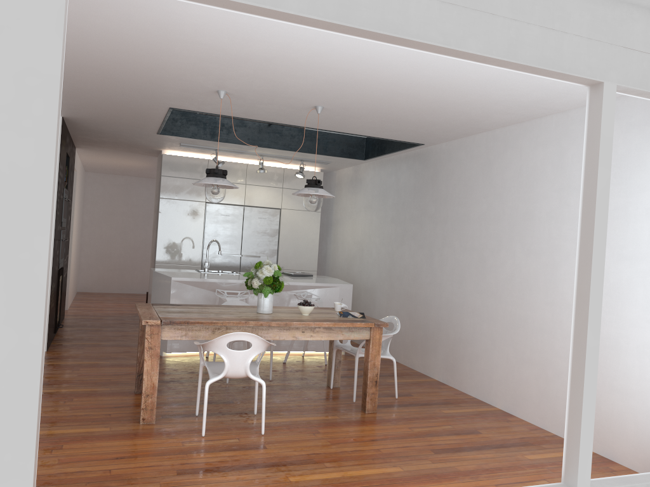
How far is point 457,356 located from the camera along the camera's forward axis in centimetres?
555

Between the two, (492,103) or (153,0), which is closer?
(153,0)

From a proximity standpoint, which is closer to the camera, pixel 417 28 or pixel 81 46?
pixel 417 28

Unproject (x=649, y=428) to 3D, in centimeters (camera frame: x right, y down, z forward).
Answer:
(206, 118, 358)

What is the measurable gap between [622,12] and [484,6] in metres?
0.90

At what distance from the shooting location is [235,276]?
655 cm

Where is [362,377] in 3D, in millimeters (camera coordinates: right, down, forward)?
(379, 1372, 5752)

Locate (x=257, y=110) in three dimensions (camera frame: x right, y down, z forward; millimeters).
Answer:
(-613, -1206, 5105)

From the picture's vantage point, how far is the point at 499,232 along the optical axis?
16.7 ft

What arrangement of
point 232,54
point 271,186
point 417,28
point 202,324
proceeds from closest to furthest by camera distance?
point 417,28 → point 232,54 → point 202,324 → point 271,186

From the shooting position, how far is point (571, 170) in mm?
4320

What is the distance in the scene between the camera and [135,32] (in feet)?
10.8

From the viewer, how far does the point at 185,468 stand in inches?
127

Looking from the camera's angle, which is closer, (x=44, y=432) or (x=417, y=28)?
(x=417, y=28)

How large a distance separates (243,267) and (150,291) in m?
1.84

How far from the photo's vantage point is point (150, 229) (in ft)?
40.0

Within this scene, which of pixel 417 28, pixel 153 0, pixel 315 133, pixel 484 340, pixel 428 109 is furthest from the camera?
pixel 315 133

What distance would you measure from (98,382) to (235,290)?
1872mm

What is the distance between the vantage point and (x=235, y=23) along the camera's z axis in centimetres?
307

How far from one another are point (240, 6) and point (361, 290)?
5.79 meters

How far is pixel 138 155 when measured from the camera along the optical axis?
8.60 metres

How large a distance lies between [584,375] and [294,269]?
19.6 ft

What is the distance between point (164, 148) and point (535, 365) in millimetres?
5525
